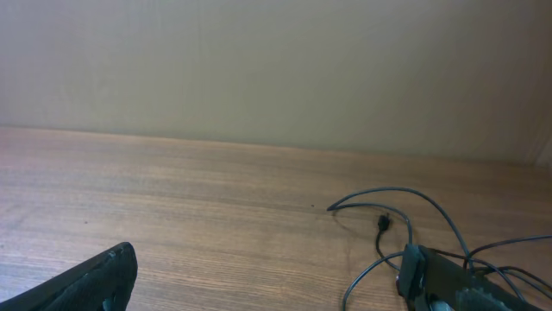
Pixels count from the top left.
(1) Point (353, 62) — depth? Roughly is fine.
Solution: 22 in
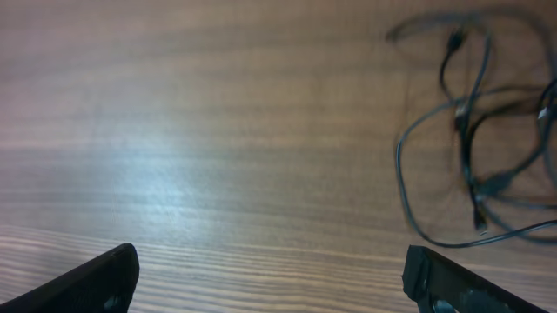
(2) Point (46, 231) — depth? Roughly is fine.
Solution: 15 in
